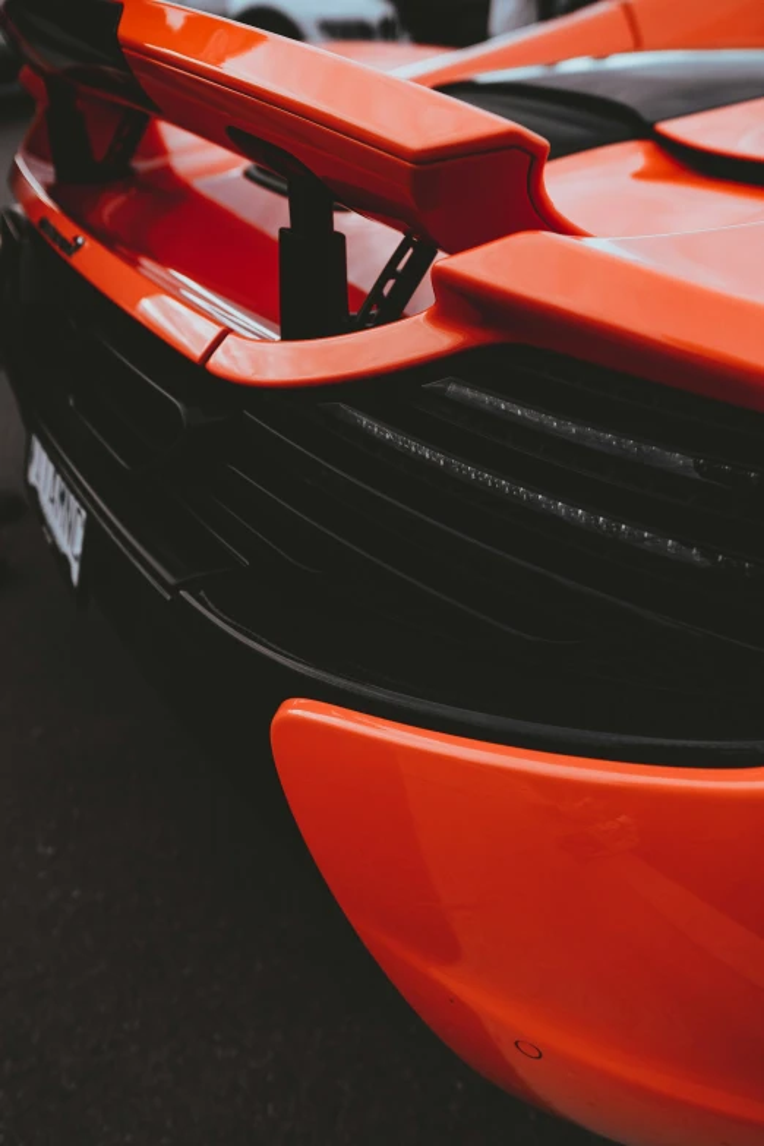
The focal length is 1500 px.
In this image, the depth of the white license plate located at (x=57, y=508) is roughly 2.41 m.
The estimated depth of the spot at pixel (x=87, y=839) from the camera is 2.61 m.
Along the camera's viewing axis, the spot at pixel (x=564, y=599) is 1.70 m out.
